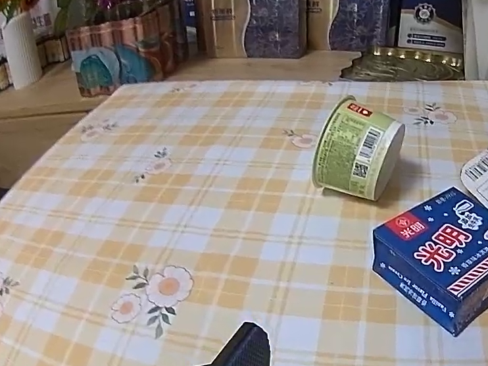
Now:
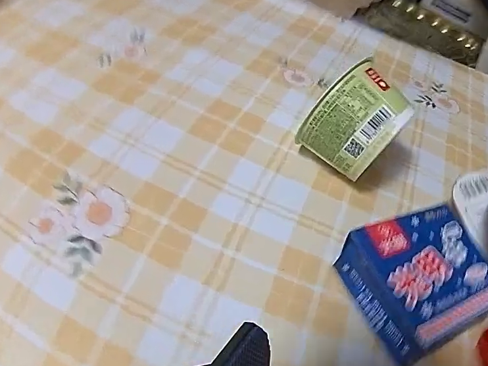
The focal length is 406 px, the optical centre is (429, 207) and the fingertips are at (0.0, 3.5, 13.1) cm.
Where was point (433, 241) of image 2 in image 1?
[448, 219]
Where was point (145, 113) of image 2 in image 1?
[185, 206]
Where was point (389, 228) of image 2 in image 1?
[405, 219]
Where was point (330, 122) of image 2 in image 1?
[333, 156]
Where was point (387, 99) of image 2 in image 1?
[372, 122]
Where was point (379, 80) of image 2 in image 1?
[361, 110]
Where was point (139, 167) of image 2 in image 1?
[193, 245]
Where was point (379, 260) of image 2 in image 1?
[403, 246]
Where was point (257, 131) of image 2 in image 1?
[283, 190]
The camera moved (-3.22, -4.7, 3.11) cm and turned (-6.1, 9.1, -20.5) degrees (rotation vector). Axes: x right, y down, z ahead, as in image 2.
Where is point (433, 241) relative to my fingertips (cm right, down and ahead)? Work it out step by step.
Same point in image 1: (448, 219)
Lens distortion: small
With the camera's turn undone = (448, 219) rotated by (6.1, -9.1, 20.5) degrees = (387, 171)
Disparity in y = 171 - 241 = -70 px
Pixels from centre = 171 - 207 = -36 px
Depth = (focal length × move down - pixels from centre × move ahead) / disparity = (406 × (-4.7) - (-36) × 3.11) / (-70) = (-1908.2 - (-111.96)) / (-70) = -1796.24 / (-70) = 25.7 cm
Right of the camera = (x - centre x) × depth / focal length = (433 - 429) × 25.7 / 406 = 0.3 cm
Down from the camera = (y - centre y) × depth / focal length = (241 - 207) × 25.7 / 406 = 2.2 cm
From the fingertips = (right, down, depth) - fingertips = (0.3, 2.2, 25.7) - (0.0, 3.5, 13.1) = (0.3, -1.3, 12.6) cm
Between the fingers? no
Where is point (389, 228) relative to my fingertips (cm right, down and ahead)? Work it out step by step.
Same point in image 1: (405, 219)
Lens distortion: small
With the camera's turn undone = (405, 219) rotated by (6.1, -9.1, 20.5) degrees = (345, 155)
Disparity in y = 155 - 228 = -73 px
Pixels from centre = 155 - 207 = -52 px
Depth = (focal length × move down - pixels from centre × move ahead) / disparity = (406 × (-4.7) - (-52) × 3.11) / (-73) = (-1908.2 - (-161.72)) / (-73) = -1746.48 / (-73) = 23.9 cm
Right of the camera = (x - centre x) × depth / focal length = (389 - 429) × 23.9 / 406 = -2.4 cm
Down from the camera = (y - centre y) × depth / focal length = (228 - 207) × 23.9 / 406 = 1.2 cm
From the fingertips = (right, down, depth) - fingertips = (-2.4, 1.2, 23.9) - (0.0, 3.5, 13.1) = (-2.4, -2.3, 10.8) cm
Between the fingers? no
